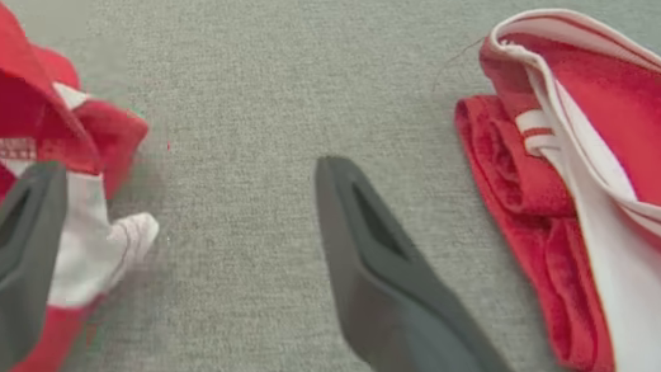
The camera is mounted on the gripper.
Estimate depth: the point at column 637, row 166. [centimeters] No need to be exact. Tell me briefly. Close to 21 cm.
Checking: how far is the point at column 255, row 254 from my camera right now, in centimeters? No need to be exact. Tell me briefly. 20 cm from the camera.
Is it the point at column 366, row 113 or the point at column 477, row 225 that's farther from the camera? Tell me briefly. That's the point at column 366, row 113.
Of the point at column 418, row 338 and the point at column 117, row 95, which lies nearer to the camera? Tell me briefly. The point at column 418, row 338 is nearer the lens.
